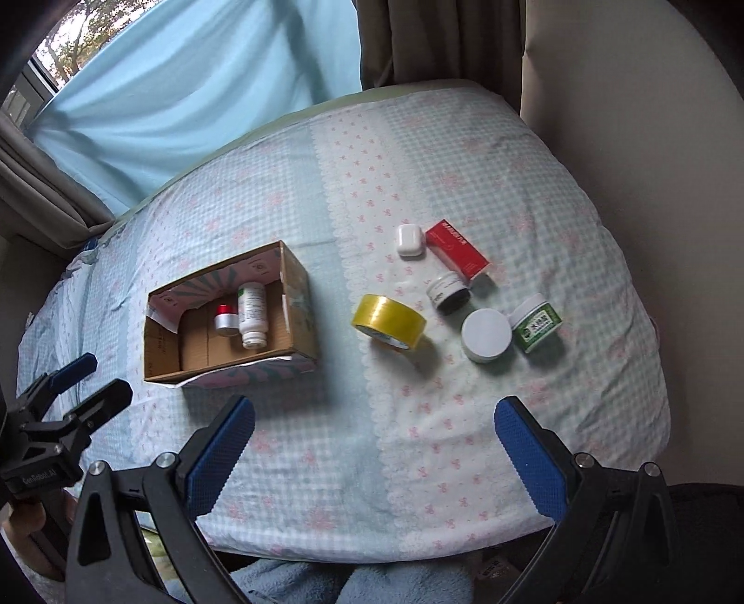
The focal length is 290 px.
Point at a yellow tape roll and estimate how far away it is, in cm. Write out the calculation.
Pixel: (381, 317)
Endpoints: (358, 307), (421, 335)
Span in pixels = √((421 - 358)² + (335 - 307)²) = 69 px
Actual span ≈ 8.7 cm
Distance from the camera = focal length × actual span / span in pixels = 290 × 8.7 / 69 = 36.6 cm
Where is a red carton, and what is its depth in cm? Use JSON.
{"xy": [458, 254], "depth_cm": 39.9}
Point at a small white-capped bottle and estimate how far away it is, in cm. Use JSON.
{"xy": [251, 294], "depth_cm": 43.8}
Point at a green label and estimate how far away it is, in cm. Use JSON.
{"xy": [543, 319], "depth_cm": 32.0}
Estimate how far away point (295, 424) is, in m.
0.408
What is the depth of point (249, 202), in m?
0.561
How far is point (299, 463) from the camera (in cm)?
38.5
